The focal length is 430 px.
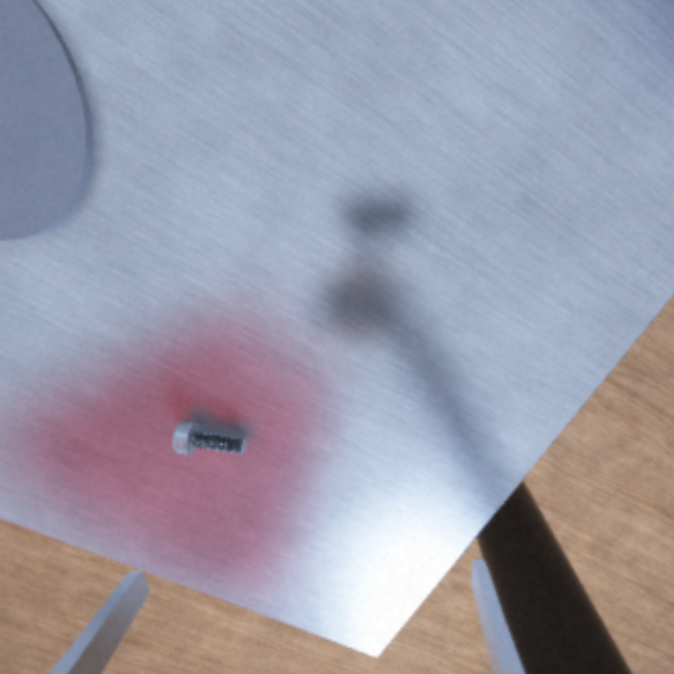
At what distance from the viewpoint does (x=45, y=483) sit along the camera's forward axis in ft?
0.745

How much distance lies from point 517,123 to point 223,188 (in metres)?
0.113

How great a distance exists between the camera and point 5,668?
112.6 centimetres

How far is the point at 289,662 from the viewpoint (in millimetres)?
1041

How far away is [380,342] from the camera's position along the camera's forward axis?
19.3cm

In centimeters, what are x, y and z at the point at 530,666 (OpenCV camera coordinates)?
(16.1, 27.4, 29.1)

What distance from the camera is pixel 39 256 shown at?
200 millimetres

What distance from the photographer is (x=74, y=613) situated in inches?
41.48

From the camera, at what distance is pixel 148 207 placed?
191 millimetres

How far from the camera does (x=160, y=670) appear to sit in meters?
1.085

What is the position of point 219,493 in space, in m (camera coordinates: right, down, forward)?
(-0.060, 0.084, 0.219)

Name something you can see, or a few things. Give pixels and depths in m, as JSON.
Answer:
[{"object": "bolt", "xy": [207, 440], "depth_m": 0.201}]
